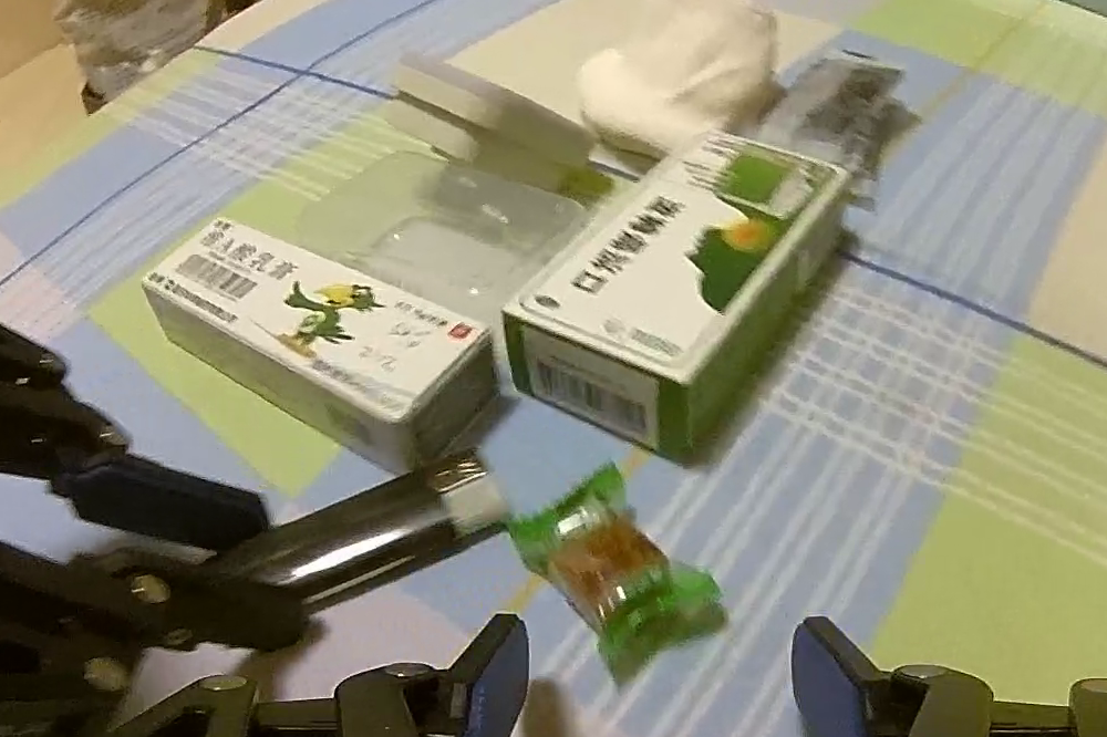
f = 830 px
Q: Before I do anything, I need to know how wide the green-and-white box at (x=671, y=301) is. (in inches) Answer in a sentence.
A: The span of the green-and-white box at (x=671, y=301) from edge to edge is 2.6 in.
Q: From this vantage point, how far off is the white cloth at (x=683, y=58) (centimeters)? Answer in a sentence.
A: The white cloth at (x=683, y=58) has a depth from the camera of 29.2 cm.
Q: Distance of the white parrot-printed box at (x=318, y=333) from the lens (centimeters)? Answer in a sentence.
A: Relative to the camera, the white parrot-printed box at (x=318, y=333) sits at a depth of 21.1 cm.
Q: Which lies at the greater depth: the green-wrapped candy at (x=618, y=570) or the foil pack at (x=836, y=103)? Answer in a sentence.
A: Ranking the green-wrapped candy at (x=618, y=570) and the foil pack at (x=836, y=103) by depth, the farther comes out as the foil pack.
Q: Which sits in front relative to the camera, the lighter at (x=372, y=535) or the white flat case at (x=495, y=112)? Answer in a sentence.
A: Comparing how far the lighter at (x=372, y=535) and the white flat case at (x=495, y=112) are from the camera, the nearer is the lighter.
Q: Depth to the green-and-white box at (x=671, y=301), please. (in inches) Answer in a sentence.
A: The green-and-white box at (x=671, y=301) lies at roughly 8.4 in from the camera.
